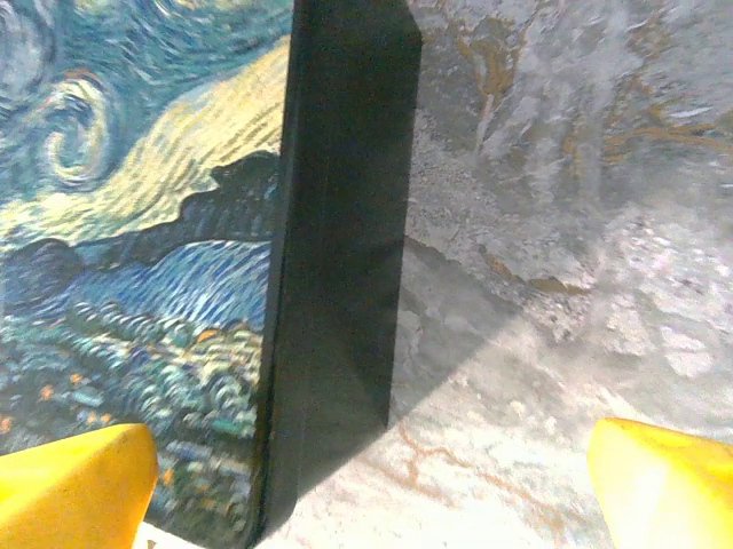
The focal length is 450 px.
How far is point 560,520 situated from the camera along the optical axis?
0.491ft

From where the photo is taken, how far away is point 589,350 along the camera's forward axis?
149mm

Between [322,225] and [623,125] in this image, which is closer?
[322,225]

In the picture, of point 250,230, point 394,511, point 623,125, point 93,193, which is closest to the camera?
point 250,230

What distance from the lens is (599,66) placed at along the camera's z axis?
151 millimetres

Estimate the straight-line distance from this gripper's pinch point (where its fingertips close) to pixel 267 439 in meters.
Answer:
0.02

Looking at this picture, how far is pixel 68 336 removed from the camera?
12.4 cm

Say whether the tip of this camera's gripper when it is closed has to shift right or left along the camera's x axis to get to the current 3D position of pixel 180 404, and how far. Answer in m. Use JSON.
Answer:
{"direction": "left", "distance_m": 0.046}

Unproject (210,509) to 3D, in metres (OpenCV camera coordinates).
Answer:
(-0.036, 0.054, 0.101)

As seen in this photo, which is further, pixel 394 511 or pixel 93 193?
pixel 394 511

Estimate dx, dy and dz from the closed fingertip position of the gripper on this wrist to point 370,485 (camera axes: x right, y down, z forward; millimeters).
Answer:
(0, 49, 84)

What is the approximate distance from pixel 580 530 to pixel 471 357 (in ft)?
0.22

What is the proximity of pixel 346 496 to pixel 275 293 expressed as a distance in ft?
0.40

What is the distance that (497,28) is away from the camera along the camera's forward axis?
0.17 metres

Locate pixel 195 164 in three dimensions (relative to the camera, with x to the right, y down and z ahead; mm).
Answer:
(-41, -27, 107)

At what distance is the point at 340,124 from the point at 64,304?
9.2 centimetres

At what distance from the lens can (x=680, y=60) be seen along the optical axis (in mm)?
142

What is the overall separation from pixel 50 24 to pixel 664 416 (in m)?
0.22

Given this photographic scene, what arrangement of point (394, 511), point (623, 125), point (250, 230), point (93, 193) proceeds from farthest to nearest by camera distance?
1. point (394, 511)
2. point (623, 125)
3. point (93, 193)
4. point (250, 230)

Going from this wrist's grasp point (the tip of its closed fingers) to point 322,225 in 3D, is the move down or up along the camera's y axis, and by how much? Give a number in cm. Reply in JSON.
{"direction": "up", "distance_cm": 4.8}

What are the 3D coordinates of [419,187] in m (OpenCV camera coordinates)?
(0.020, -0.034, 0.175)

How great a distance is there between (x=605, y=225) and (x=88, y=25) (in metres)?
0.17

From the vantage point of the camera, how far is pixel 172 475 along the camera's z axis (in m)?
0.11

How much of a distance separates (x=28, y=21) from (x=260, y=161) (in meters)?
0.10

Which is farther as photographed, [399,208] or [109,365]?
[399,208]

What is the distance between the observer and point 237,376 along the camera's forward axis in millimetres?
99

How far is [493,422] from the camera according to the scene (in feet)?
0.52
